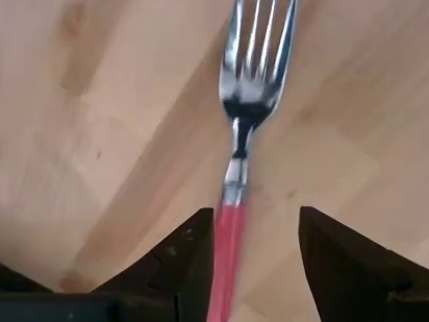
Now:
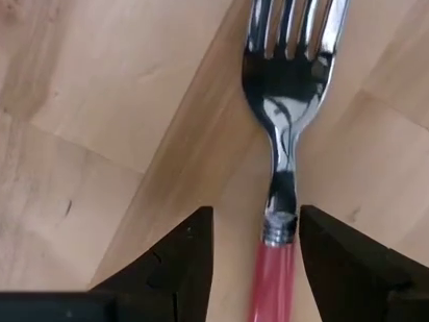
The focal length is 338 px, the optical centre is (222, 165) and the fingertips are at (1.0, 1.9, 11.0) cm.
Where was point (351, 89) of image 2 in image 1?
[296, 105]
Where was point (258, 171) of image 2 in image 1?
[224, 150]
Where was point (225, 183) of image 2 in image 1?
[201, 156]
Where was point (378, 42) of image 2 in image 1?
[320, 73]
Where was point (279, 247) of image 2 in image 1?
[233, 206]
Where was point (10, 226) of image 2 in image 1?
[61, 163]
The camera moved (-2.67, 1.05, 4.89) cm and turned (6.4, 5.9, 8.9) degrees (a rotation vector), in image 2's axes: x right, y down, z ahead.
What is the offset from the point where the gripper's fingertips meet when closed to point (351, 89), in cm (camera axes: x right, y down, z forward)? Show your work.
In image 1: (296, 105)
Lens distortion: small
Without the rotation = (296, 105) rotated by (-6.4, -5.9, -8.9) degrees = (253, 136)
Shift in x = 253 − 351 = -98 px
Pixels from centre = 253 − 222 = 31 px
Depth = (focal length × move right − pixels from centre × move ahead) ÷ shift = (338 × (-2.67) − 31 × 4.89) ÷ (-98) = (-902.46 − 151.59) ÷ (-98) = -1054.05 ÷ (-98) = 10.8 cm
Right of the camera = (x − centre x) × depth ÷ focal length = (351 − 222) × 10.8 ÷ 338 = 4.1 cm
Down from the camera = (y − centre y) × depth ÷ focal length = (89 − 165) × 10.8 ÷ 338 = -2.4 cm
Offset = (right, down, depth) − fingertips = (4.1, -2.4, 10.8) − (1.0, 1.9, 11.0) = (3.1, -4.3, -0.2) cm
Would closing now pinch that exact spot? no
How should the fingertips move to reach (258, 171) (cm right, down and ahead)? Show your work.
In image 1: (224, 150)
Lens distortion: small
Without the rotation = (224, 150) rotated by (-6.4, -5.9, -8.9) degrees = (190, 190)
Shift in x = 190 − 258 = -68 px
Pixels from centre = 190 − 222 = -32 px
Depth = (focal length × move right − pixels from centre × move ahead) ÷ shift = (338 × (-2.67) − (-32) × 4.89) ÷ (-68) = (-902.46 − (-156.48)) ÷ (-68) = -745.98 ÷ (-68) = 11.0 cm
Right of the camera = (x − centre x) × depth ÷ focal length = (258 − 222) × 11.0 ÷ 338 = 1.2 cm
Down from the camera = (y − centre y) × depth ÷ focal length = (171 − 165) × 11.0 ÷ 338 = 0.2 cm
Offset = (right, down, depth) − fingertips = (1.2, 0.2, 11.0) − (1.0, 1.9, 11.0) = (0.2, -1.7, 0.0) cm
Would closing now pinch that exact spot? maybe
